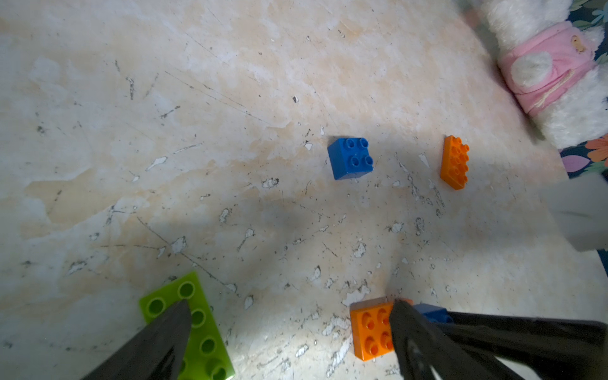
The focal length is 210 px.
What's the distance between the surface at (x=53, y=287) and the surface at (x=170, y=180)?
Approx. 7.8 cm
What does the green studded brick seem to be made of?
Hard plastic
The surface at (x=52, y=259) to the lime-green oblong brick @ (x=207, y=328), how far?
Approx. 9.1 cm
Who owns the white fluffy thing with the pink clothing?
The photo doesn't show who owns it, so I can't tell.
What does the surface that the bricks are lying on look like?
It is a pale, beige, mottled surface with many scratches and chips.
